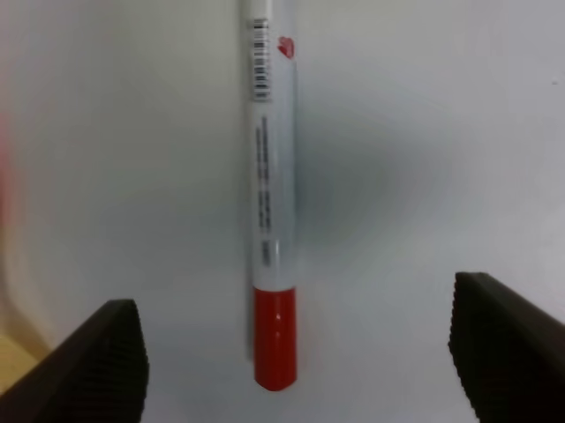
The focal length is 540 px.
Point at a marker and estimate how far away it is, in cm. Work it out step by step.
Pixel: (269, 24)
Endpoints: (251, 195), (294, 194)
Span in pixels = sqrt((294 - 251)**2 + (195 - 194)**2) = 43 px
True span ~ 1.4 cm
Depth = focal length * true span / span in pixels = 540 * 1.4 / 43 = 17.6 cm
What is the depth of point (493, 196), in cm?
17.8
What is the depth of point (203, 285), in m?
0.203
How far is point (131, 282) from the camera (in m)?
0.208
